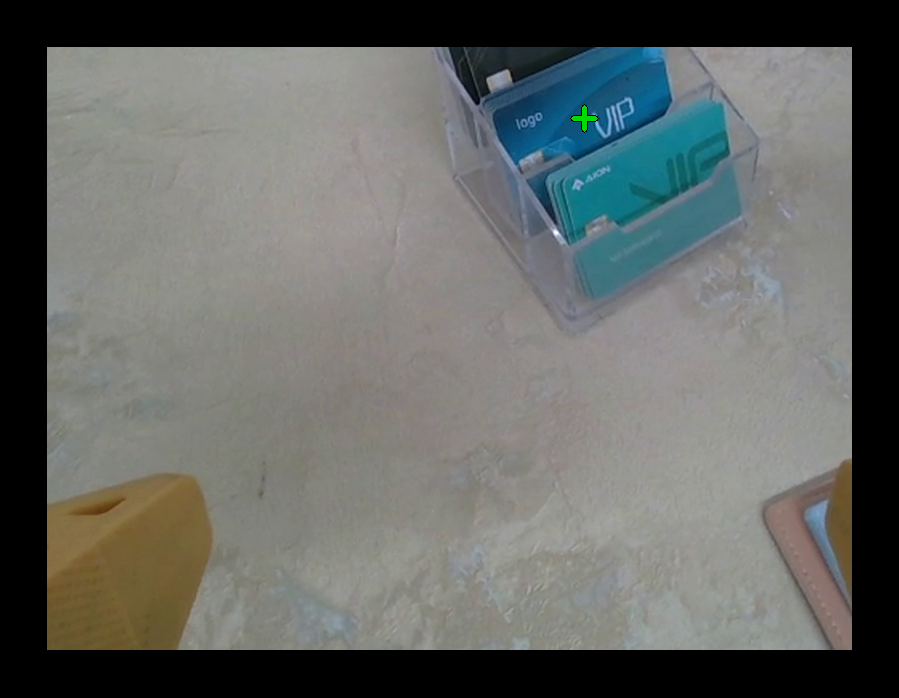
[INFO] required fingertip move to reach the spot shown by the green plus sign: right by 30 millimeters; up by 13 millimeters; forward by 189 millimeters
